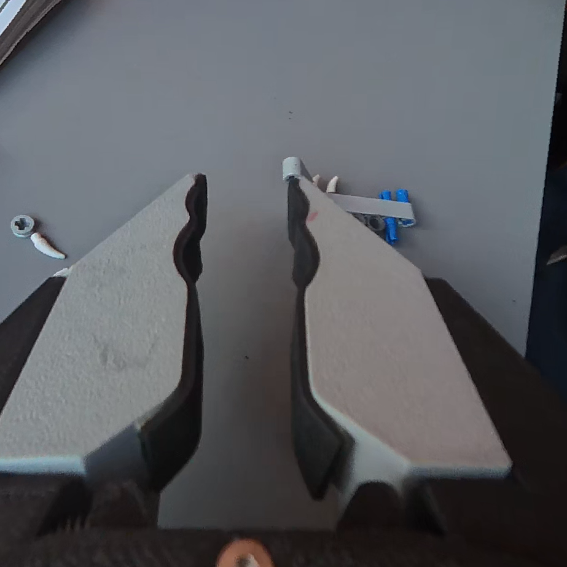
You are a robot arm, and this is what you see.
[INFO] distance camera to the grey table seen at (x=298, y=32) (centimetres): 24.3
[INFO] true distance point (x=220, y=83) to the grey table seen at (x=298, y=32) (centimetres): 5.9
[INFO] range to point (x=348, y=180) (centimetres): 21.4
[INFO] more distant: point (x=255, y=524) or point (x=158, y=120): point (x=158, y=120)
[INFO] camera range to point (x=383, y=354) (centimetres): 8.2
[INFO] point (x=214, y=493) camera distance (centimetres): 15.4
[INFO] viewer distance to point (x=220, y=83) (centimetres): 21.6
